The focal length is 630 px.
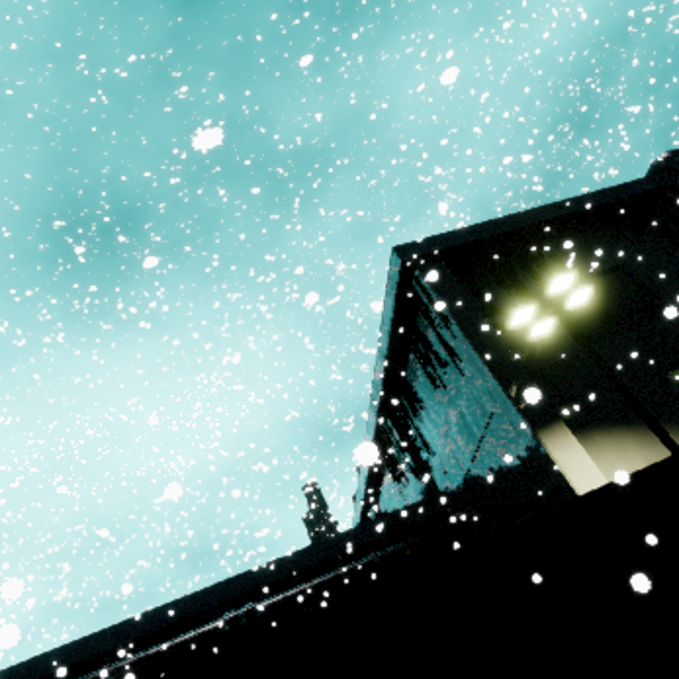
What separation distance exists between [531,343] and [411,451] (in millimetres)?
9912

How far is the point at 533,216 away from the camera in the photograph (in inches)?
904

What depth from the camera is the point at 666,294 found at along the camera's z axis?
72.8ft

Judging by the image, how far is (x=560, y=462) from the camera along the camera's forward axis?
57.3 ft

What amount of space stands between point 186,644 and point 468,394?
13.0 m

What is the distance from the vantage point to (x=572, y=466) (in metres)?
17.4

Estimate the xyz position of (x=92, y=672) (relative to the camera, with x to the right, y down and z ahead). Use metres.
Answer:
(-8.37, 11.19, 22.18)

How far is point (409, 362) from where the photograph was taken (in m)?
26.5

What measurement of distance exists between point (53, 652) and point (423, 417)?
52.7 feet

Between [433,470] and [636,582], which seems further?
[433,470]

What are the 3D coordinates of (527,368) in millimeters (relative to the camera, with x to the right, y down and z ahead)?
(5865, 865, 19968)

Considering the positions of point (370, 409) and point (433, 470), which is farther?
point (370, 409)

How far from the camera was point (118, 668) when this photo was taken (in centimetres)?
2204

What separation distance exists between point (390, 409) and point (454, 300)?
9.60m

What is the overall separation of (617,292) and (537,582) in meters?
16.7

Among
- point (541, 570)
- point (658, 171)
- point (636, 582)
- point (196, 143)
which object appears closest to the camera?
point (196, 143)

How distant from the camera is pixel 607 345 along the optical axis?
20.7 metres

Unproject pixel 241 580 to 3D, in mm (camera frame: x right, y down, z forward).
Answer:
(-3709, 8995, 24537)

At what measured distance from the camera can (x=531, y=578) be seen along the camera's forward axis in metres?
8.14

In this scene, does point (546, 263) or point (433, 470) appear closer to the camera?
point (546, 263)

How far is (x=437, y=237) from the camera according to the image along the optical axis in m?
22.0

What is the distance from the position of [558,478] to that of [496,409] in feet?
11.8

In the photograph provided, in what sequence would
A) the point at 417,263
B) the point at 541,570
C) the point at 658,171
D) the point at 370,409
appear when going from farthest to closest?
the point at 370,409, the point at 658,171, the point at 417,263, the point at 541,570
